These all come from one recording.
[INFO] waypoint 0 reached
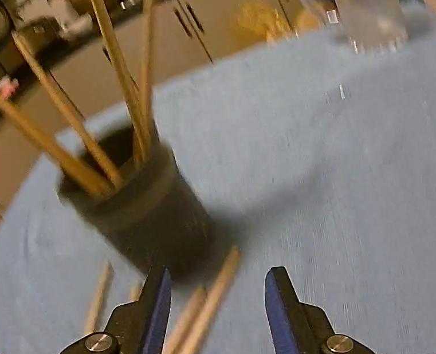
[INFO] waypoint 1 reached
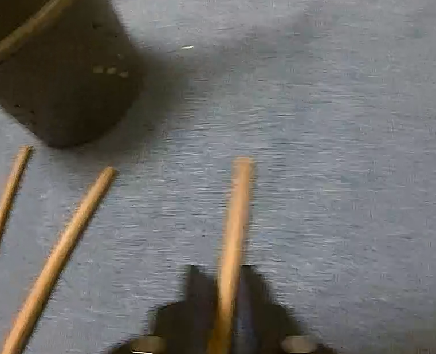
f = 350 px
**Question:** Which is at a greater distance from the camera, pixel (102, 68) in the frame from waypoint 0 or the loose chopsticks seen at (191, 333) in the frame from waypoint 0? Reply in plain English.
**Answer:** Pixel (102, 68) in the frame from waypoint 0.

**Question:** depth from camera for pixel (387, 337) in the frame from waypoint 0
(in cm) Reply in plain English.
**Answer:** Around 15.8 cm.

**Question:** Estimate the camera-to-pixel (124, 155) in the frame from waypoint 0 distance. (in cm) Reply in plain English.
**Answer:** The camera is 25.3 cm from pixel (124, 155) in the frame from waypoint 0.

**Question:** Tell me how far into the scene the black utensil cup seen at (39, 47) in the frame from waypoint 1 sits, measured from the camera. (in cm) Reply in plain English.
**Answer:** Roughly 11.1 cm from the viewpoint.

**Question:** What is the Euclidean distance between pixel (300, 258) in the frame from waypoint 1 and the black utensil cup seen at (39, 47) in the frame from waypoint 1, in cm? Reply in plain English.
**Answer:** I get 12.8 cm.

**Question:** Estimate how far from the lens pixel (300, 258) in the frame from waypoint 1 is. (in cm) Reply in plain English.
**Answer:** I'd say 13.3 cm.

